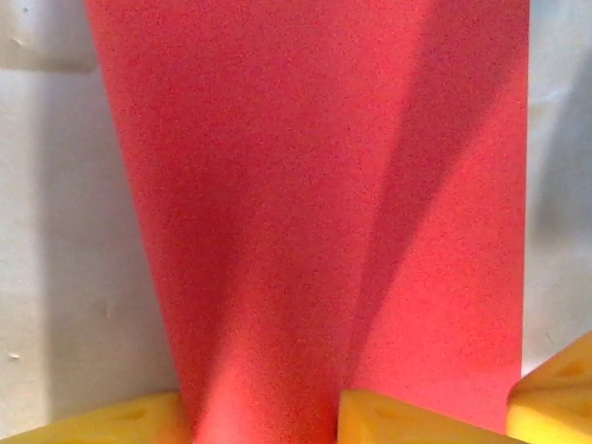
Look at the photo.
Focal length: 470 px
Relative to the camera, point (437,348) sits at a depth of 11.3 cm.
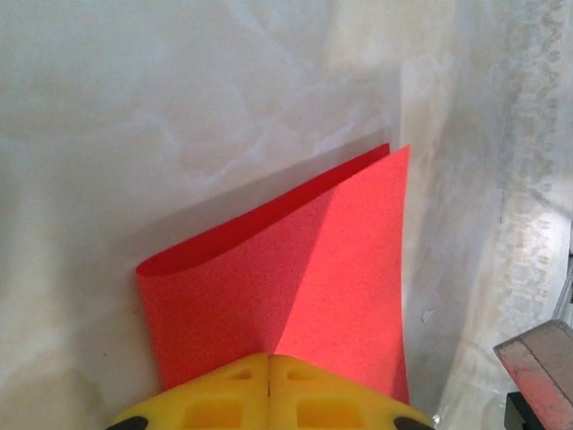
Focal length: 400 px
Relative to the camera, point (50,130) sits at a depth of 5.6 cm.
